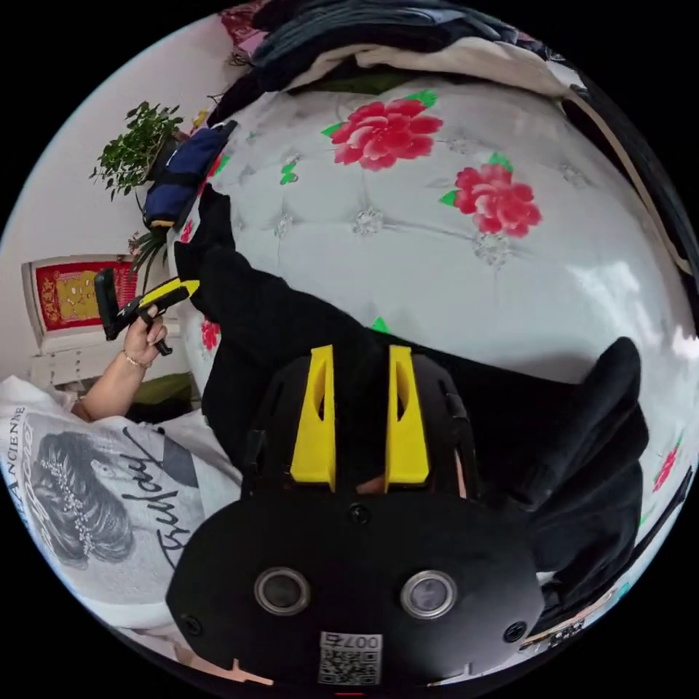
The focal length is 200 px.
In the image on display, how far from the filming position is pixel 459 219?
0.479ft

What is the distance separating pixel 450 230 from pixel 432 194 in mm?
46

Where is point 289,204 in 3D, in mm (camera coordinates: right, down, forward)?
(-85, -212, 230)

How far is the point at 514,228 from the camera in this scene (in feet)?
0.404

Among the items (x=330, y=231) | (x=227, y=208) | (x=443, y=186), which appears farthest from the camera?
(x=227, y=208)

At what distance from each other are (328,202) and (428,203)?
11.8 cm

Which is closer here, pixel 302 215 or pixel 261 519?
pixel 261 519

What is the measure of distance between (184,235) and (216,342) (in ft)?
1.314

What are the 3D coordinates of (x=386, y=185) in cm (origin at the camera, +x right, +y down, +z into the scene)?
(3.9, -18.4, 17.1)

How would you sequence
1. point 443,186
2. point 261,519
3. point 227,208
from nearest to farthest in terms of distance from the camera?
point 261,519, point 443,186, point 227,208

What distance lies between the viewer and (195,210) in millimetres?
378

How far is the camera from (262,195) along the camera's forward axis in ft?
0.833

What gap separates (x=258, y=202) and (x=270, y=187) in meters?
0.032

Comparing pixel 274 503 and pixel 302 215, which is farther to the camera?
pixel 302 215

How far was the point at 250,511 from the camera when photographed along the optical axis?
44mm

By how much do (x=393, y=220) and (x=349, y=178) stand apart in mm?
92

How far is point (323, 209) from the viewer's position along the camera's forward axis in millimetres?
207

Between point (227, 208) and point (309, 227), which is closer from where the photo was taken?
point (309, 227)

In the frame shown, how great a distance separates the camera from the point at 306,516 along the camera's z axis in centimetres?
4.5

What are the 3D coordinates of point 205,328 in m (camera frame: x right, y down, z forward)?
(-0.285, -0.056, 0.341)

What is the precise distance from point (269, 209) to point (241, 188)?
0.448ft

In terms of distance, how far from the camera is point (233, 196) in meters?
0.291

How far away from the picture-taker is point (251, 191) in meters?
0.266
